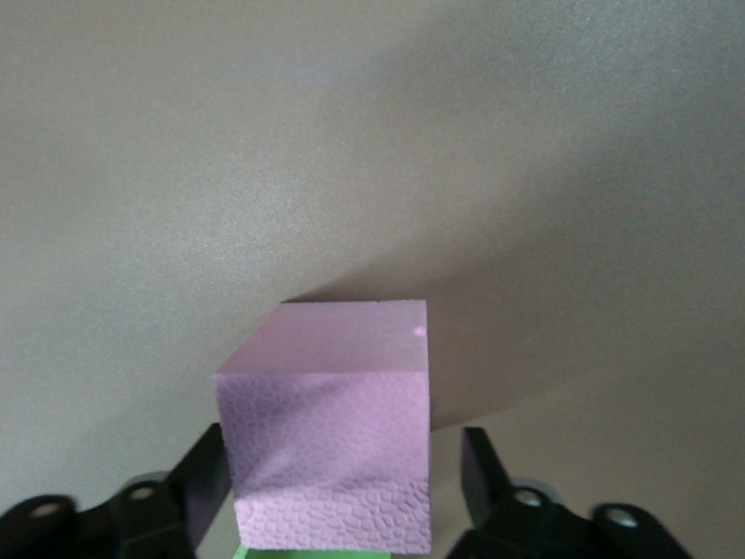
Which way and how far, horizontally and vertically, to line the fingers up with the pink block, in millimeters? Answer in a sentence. For a straight-on approach to the pink block, shift the end effector 2 millimetres to the left and 32 millimetres up.
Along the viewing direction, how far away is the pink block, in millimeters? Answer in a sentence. Along the camera's viewing axis, the pink block is 123 millimetres out.
